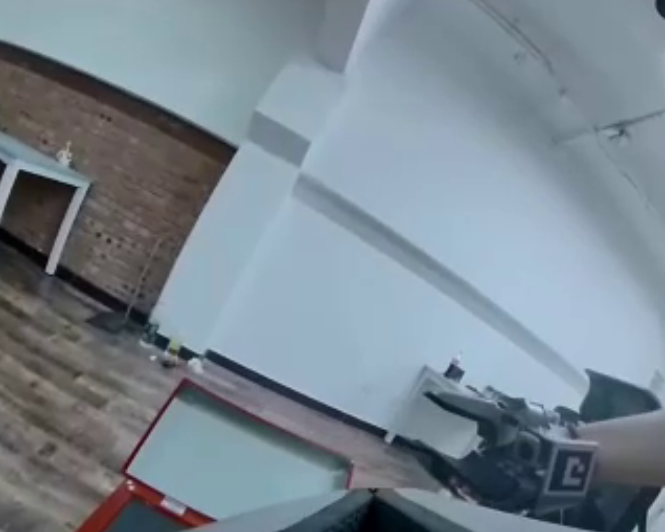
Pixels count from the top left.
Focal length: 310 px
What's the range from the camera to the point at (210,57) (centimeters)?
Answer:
206.8cm.
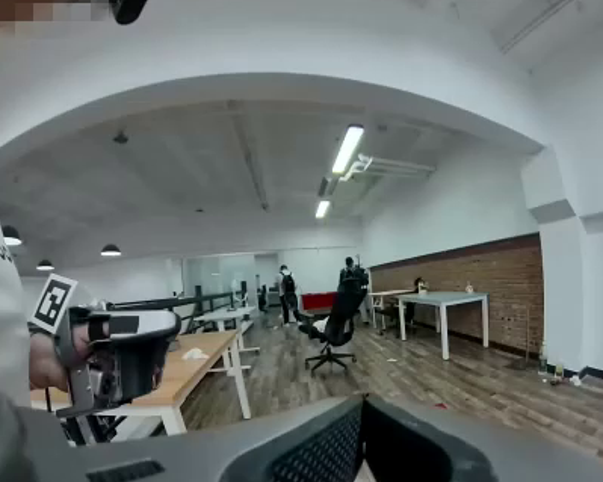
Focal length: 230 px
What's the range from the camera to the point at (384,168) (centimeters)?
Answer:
339.0cm.
